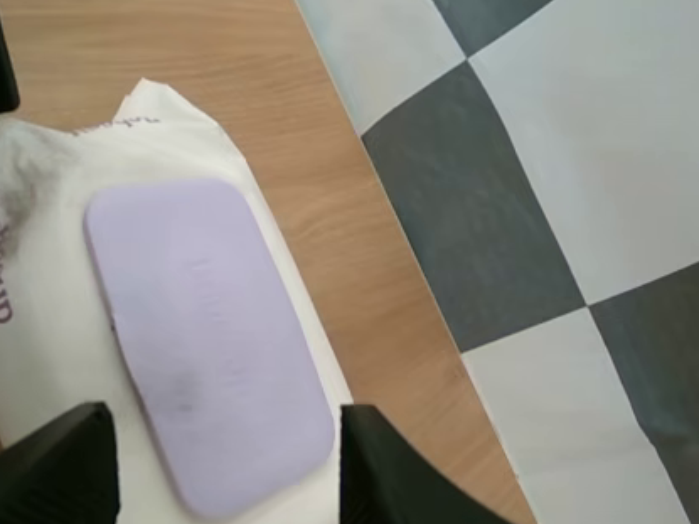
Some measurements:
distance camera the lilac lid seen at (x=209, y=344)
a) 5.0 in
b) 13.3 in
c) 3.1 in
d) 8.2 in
d
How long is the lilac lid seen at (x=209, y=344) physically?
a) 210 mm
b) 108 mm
b
